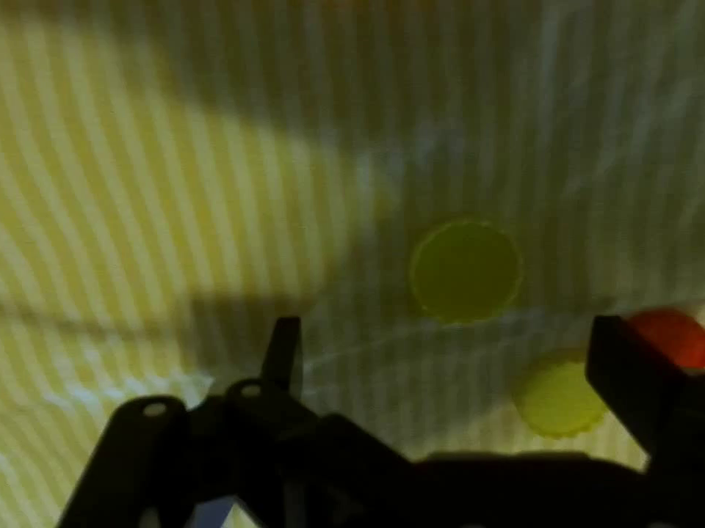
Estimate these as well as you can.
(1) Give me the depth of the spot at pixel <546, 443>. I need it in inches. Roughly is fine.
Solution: 7 in
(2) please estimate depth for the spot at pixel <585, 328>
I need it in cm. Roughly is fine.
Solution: 17 cm
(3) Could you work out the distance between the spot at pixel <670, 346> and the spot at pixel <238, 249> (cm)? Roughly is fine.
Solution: 13 cm
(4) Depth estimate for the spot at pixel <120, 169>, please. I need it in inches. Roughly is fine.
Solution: 5 in
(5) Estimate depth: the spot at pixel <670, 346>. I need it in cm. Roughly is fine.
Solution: 16 cm
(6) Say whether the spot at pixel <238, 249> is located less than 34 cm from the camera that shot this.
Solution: yes
